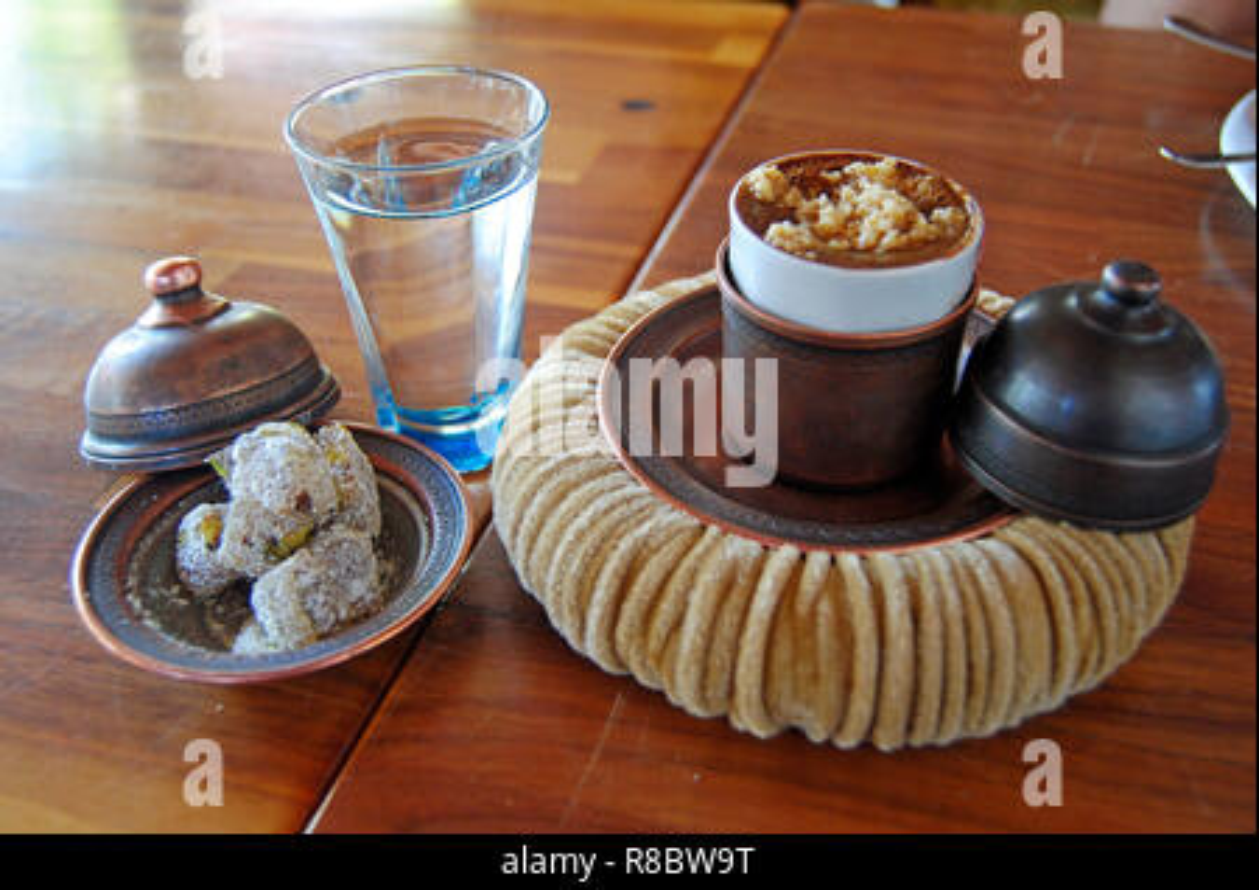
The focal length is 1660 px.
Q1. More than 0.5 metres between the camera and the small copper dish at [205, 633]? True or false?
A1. False

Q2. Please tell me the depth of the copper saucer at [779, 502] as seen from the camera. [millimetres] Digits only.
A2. 424

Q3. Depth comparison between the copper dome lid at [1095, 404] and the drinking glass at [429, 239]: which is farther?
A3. drinking glass

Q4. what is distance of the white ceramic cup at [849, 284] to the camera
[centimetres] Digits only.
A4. 38.6

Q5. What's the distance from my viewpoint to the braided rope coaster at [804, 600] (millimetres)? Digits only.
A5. 383

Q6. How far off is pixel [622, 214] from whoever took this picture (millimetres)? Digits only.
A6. 610

